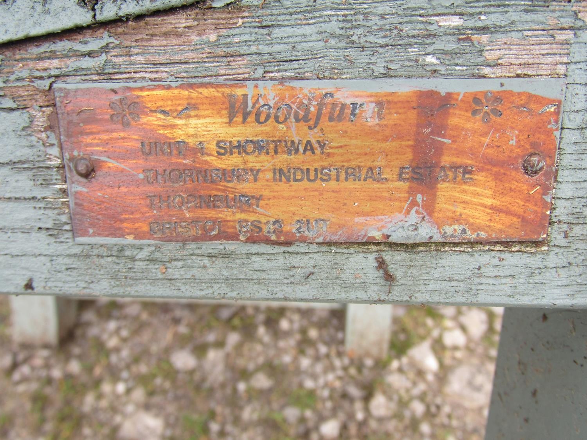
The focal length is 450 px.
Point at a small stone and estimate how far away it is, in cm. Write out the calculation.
Pixel: (469, 385)
Endpoints: (444, 385), (490, 384)
Span in pixels = √((490 − 444)² + (385 − 384)²) = 46 px
True span ≈ 3.5 cm
Distance = focal length × true span / span in pixels = 450 × 3.5 / 46 = 34.2 cm
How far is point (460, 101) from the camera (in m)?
0.16
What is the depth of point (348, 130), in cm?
16.1
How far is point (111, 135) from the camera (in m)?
0.16
